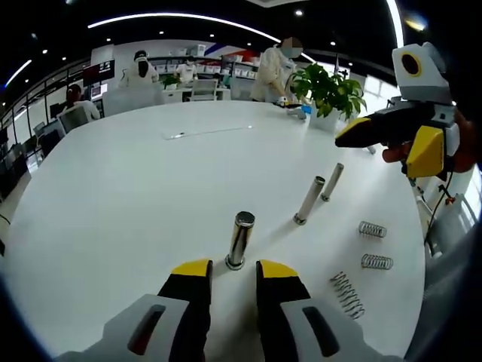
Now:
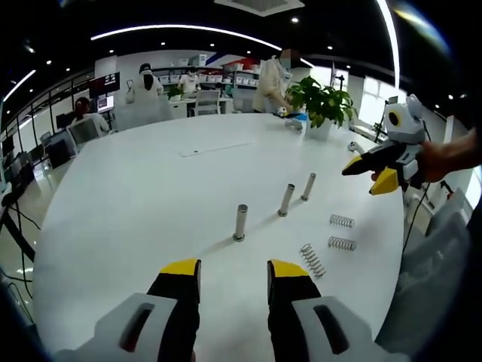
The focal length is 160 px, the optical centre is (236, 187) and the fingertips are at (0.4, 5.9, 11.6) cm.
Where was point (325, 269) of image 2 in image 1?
[360, 304]
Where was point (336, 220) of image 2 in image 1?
[366, 229]
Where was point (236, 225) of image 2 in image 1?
[232, 246]
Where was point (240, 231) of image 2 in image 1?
[238, 255]
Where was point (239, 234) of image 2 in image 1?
[237, 260]
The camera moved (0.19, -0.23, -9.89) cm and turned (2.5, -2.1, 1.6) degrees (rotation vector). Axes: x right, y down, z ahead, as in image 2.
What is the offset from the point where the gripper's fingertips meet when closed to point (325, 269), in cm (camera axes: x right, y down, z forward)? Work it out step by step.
In image 1: (360, 304)
Lens distortion: too large to triangulate
Depth ≈ 17.7 cm
Right of the camera ≈ 12.4 cm
Down from the camera ≈ 11.4 cm
Offset = (right, down, depth) - fingertips = (12.4, 11.4, 17.7) - (0.4, 5.9, 11.6) = (12.0, 5.5, 6.1) cm
If I closed now, would that point be between the fingertips? no
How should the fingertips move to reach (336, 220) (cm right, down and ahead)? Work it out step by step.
In image 1: (366, 229)
Lens distortion: too large to triangulate
Depth ≈ 25.6 cm
Right of the camera ≈ 19.0 cm
Down from the camera ≈ 6.3 cm
Offset = (right, down, depth) - fingertips = (19.0, 6.3, 25.6) - (0.4, 5.9, 11.6) = (18.6, 0.4, 14.0) cm
If I closed now, would that point be between the fingertips? no
